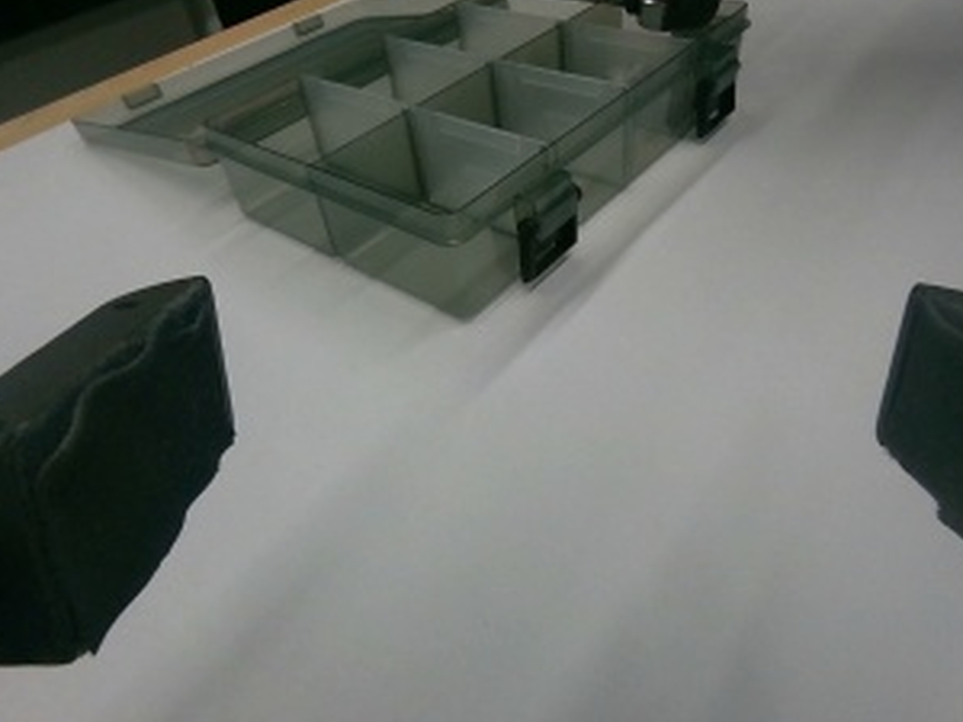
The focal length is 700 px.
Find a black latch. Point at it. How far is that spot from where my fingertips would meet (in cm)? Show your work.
Where the fingertips would meet: at (535, 307), depth ≈ 10.8 cm
Black latch: at (547, 206), depth ≈ 21.8 cm
Forward = object depth − fingertip depth = 21.8 − 10.8 = 11.0 cm
Right of the fingertips ≈ 0.9 cm
Down from the fingertips ≈ -3.6 cm
Total distance = √(forward² + right² + down²) = √(11.0² + 0.9² + (-3.6)²) = 11.6 cm
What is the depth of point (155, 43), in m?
1.63
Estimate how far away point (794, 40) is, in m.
0.38
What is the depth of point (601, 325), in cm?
21.6
